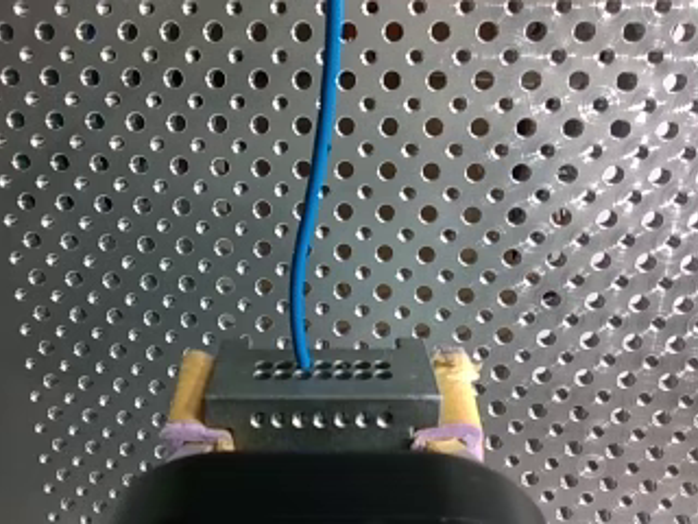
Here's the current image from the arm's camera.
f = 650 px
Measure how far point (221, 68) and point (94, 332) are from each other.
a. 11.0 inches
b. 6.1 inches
b.

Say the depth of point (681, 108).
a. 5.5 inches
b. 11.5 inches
b.

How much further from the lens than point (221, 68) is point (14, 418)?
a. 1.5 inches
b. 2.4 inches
b.

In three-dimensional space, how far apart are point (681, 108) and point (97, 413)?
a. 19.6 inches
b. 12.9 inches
b.

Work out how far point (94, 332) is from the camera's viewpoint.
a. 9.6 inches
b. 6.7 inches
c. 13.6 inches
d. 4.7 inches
c.

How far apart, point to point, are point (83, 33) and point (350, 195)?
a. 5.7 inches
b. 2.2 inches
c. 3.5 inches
a.

